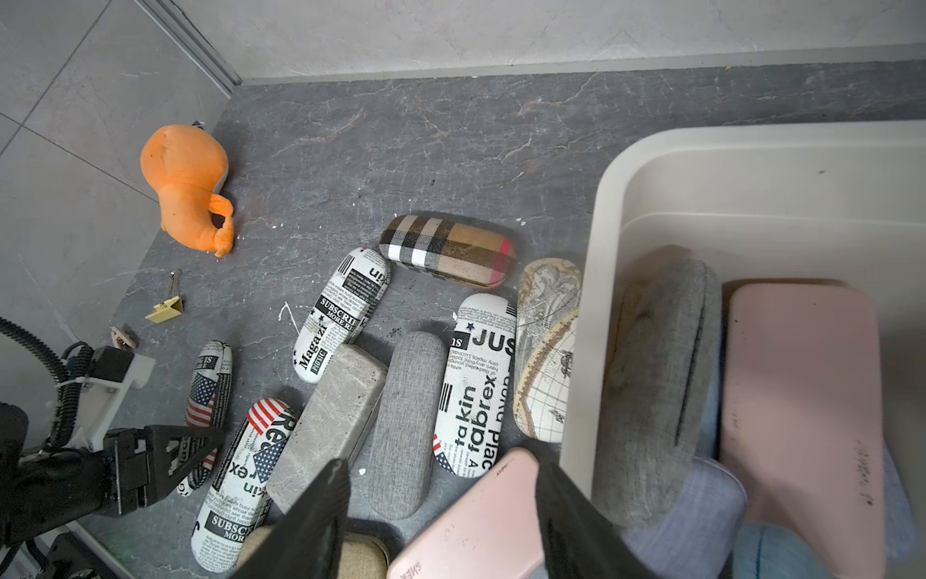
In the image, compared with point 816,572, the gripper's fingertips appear higher.
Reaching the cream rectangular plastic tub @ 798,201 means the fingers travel 19.1 cm right, 4.9 cm up and 11.7 cm forward.
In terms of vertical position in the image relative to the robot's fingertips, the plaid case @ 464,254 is further up.
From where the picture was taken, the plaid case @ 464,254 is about 34.2 cm away.
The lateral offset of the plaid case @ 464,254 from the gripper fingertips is 1.7 cm right.
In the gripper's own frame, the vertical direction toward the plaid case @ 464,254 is down.
